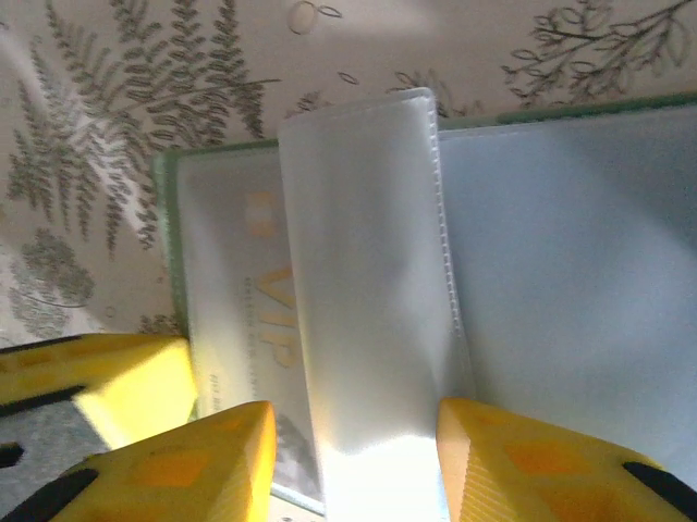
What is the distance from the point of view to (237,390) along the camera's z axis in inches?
4.83

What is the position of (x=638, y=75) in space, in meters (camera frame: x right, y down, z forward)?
(0.051, -0.033, 0.075)

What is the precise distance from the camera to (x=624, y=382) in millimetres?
79

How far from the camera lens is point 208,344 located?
127mm

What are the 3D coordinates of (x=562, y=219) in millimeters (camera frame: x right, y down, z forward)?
(40, -8, 80)

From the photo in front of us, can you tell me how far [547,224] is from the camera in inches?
3.21

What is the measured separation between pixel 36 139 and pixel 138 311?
0.091 meters

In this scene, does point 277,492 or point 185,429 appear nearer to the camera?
point 185,429

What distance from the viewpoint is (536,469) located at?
0.210 ft

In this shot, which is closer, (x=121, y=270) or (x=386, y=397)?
(x=386, y=397)

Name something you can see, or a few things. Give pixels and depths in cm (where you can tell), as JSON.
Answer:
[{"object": "VIP card", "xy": [245, 305], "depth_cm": 11.7}, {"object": "clear pocket leaf", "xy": [370, 294]}]

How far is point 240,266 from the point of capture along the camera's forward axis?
0.117 meters

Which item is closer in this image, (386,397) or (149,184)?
(386,397)

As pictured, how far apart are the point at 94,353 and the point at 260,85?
0.299 feet

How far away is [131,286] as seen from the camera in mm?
158

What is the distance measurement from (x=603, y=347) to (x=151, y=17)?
156 mm

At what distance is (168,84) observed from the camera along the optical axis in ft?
0.440

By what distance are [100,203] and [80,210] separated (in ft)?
0.050
